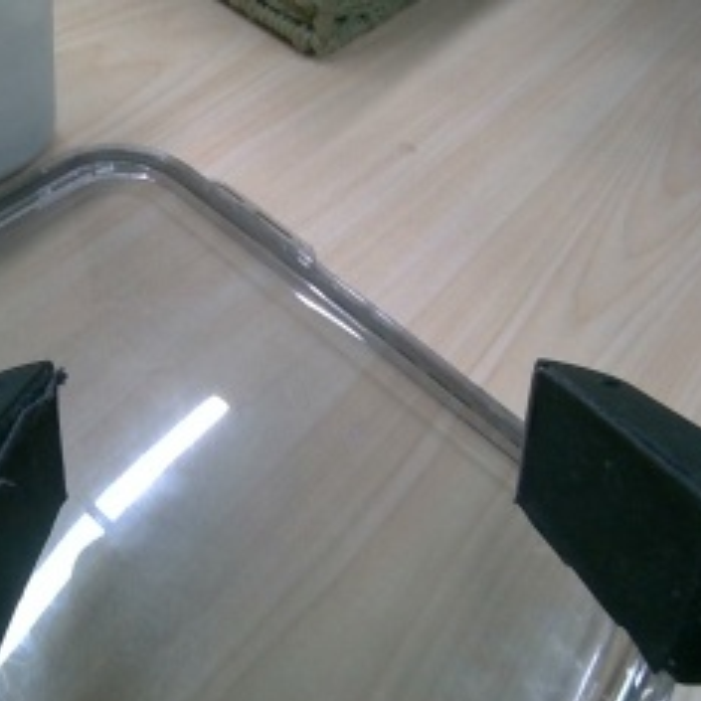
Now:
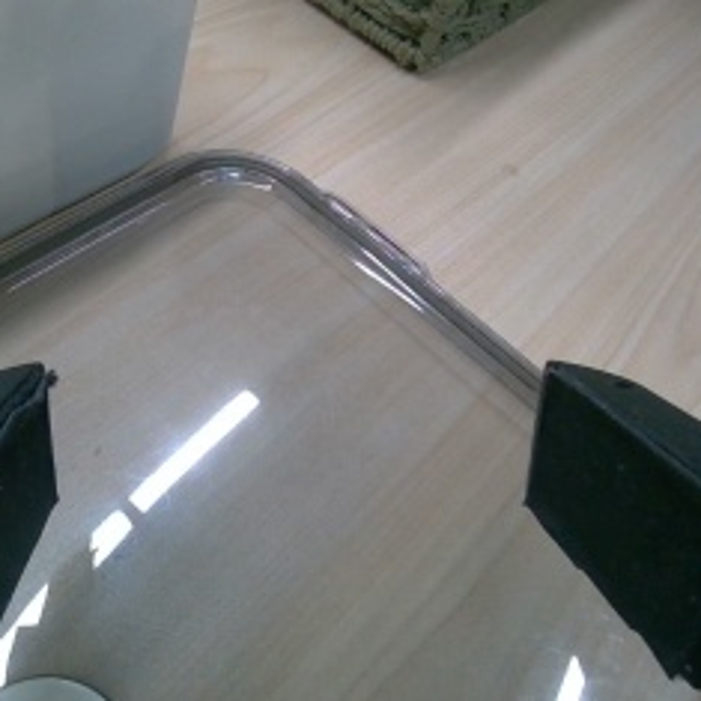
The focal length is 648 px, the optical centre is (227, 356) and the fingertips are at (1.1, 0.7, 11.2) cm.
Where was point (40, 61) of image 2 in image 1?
out of view
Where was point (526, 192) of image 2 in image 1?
[423, 168]
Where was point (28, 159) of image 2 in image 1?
out of view
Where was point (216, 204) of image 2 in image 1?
[100, 199]
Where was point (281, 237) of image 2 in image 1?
[168, 228]
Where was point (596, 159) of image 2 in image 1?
[497, 131]
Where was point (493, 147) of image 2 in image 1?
[392, 126]
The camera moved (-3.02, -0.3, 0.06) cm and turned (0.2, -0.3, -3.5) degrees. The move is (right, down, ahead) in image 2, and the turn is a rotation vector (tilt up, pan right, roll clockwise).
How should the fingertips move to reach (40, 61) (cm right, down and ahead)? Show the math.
In image 1: out of view, so can't triangulate
Depth ≈ 13.2 cm
Right of the camera = (x − centre x) × depth / focal length = (40 − 227) × 13.2 / 648 = -3.8 cm
Down from the camera = (y − centre y) × depth / focal length = (61 − 356) × 13.2 / 648 = -6.0 cm
Offset = (right, down, depth) − fingertips = (-3.8, -6.0, 13.2) − (1.1, 0.7, 11.2) = (-4.9, -6.7, 2.0) cm
Is that point where the fingertips would close? no
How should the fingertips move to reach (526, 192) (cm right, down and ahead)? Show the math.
In image 1: (423, 168)
Lens distortion: small
Corrected for the turn = (423, 168) rotated by (-0.2, 0.3, 3.5) degrees = (438, 183)
Parallax in x = 438 − 526 = -88 px
Pixels from centre = 438 − 227 = 211 px
Depth = (focal length × move right − pixels from centre × move ahead) / parallax = (648 × (-3.02) − 211 × 0.06) / (-88) = (-1956.96 − 12.66) / (-88) = -1969.62 / (-88) = 22.4 cm
Right of the camera = (x − centre x) × depth / focal length = (526 − 227) × 22.4 / 648 = 10.3 cm
Down from the camera = (y − centre y) × depth / focal length = (192 − 356) × 22.4 / 648 = -5.7 cm
Offset = (right, down, depth) − fingertips = (10.3, -5.7, 22.4) − (1.1, 0.7, 11.2) = (9.2, -6.4, 11.2) cm
Is that point where the fingertips would close? no
